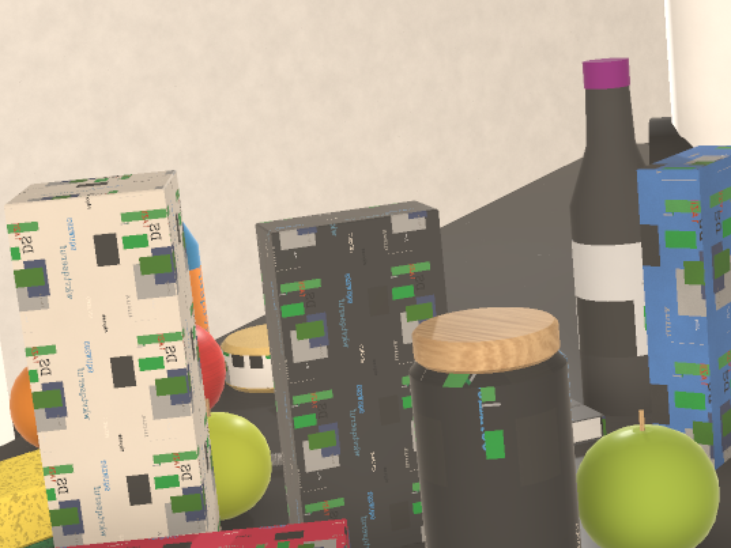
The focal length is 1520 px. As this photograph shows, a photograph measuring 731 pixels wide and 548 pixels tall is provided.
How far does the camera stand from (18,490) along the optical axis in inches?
33.69

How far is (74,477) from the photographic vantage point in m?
0.765

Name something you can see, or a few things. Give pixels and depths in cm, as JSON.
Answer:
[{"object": "jar", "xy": [496, 463], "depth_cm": 69.1}]

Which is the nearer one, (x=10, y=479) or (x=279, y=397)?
(x=279, y=397)

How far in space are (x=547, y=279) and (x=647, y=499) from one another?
0.704m

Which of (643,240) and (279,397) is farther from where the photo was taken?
(643,240)

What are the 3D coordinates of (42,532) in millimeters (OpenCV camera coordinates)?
(-180, 145, 862)

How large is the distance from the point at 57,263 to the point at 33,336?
0.127ft

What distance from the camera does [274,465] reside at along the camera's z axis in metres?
0.970

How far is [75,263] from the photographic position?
74.4cm

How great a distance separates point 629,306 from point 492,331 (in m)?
0.300

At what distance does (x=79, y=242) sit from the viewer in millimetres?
742

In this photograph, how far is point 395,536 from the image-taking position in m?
0.812

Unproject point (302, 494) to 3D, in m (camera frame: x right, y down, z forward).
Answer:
(-0.032, 0.114, 0.793)

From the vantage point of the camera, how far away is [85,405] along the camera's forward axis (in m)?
0.758

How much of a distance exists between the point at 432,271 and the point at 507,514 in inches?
5.95

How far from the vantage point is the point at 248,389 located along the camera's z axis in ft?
3.735
